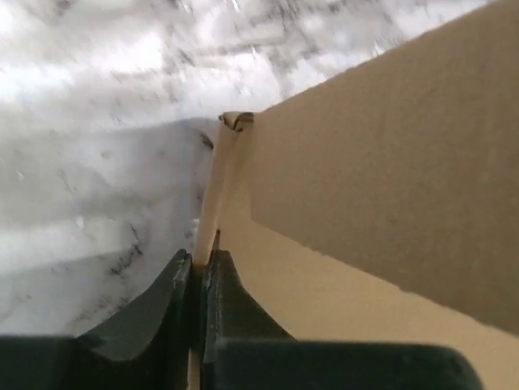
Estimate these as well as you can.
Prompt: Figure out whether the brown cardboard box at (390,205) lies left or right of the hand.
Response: Right

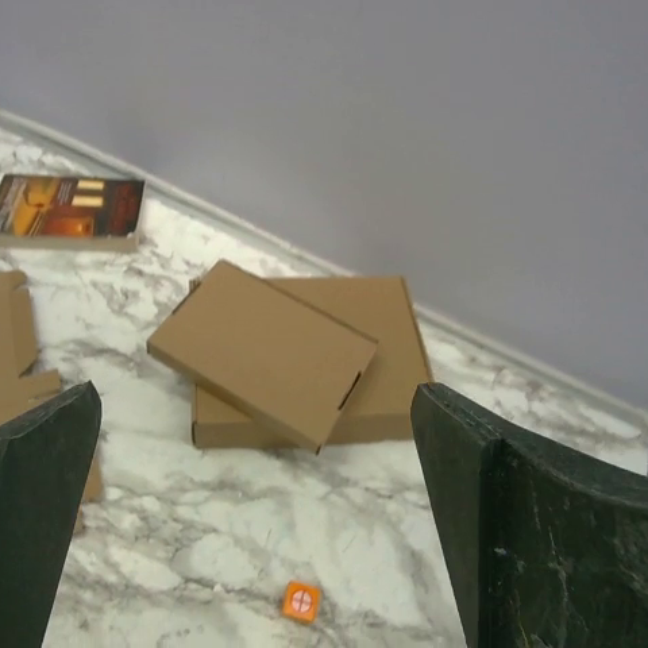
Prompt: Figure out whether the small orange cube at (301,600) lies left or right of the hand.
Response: Right

